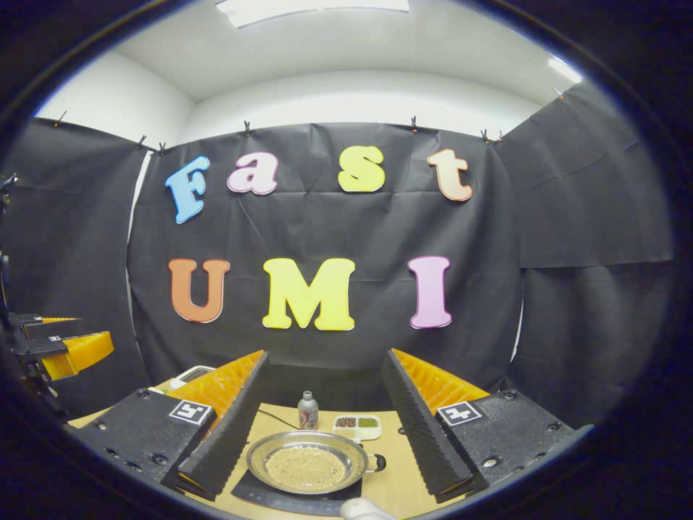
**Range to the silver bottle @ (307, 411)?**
21.3in

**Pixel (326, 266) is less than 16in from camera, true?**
nope

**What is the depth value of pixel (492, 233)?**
33.0in

